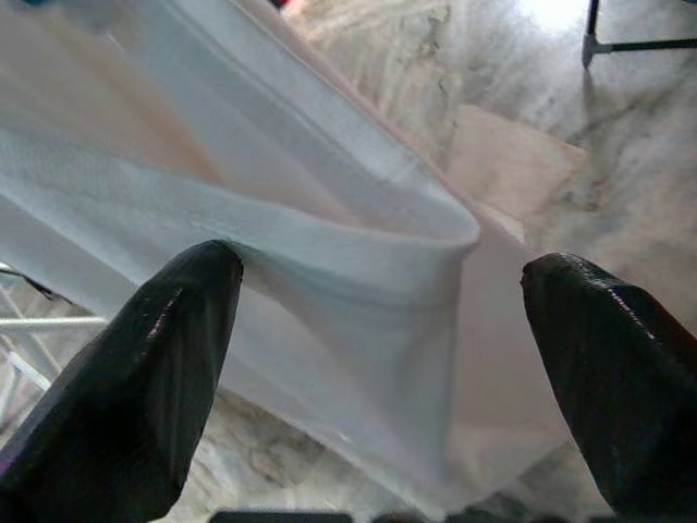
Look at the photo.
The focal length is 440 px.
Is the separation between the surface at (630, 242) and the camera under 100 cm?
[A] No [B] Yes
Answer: B
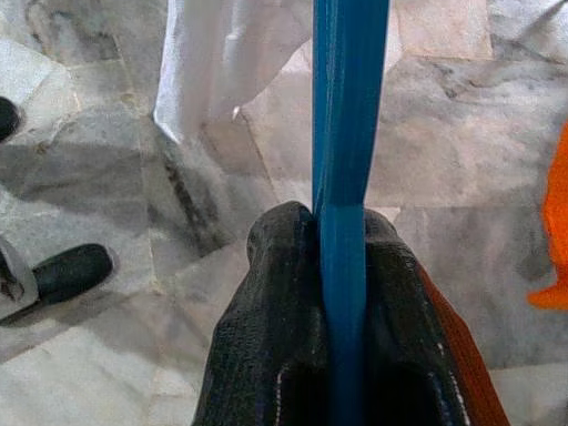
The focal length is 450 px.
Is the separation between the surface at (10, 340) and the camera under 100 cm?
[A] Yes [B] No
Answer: A
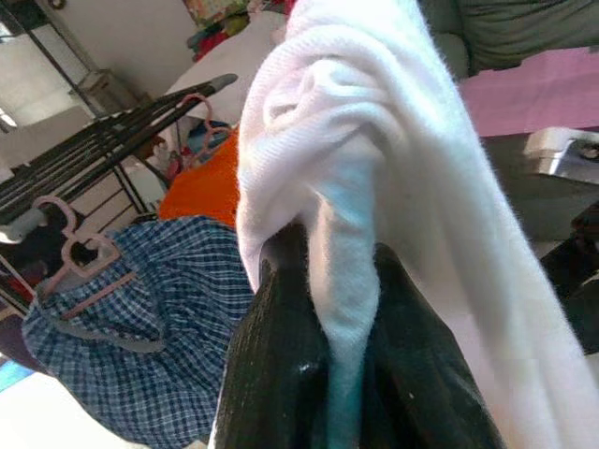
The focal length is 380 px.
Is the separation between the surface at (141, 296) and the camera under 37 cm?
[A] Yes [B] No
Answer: B
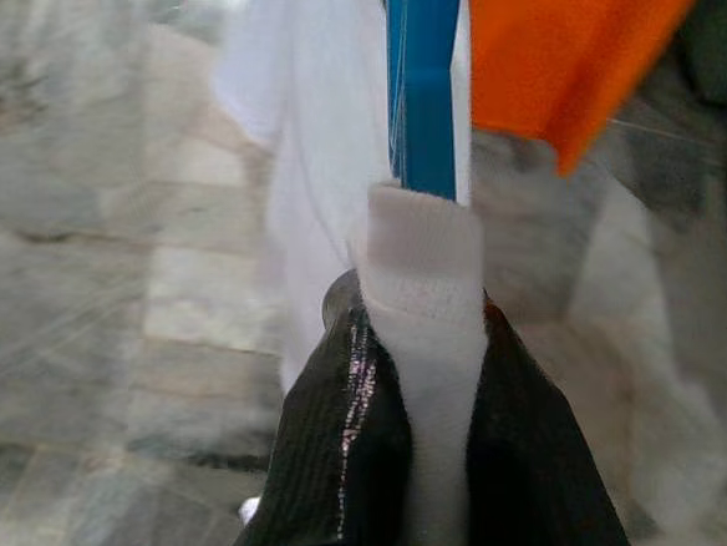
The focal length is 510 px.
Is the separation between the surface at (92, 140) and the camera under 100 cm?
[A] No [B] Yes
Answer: B
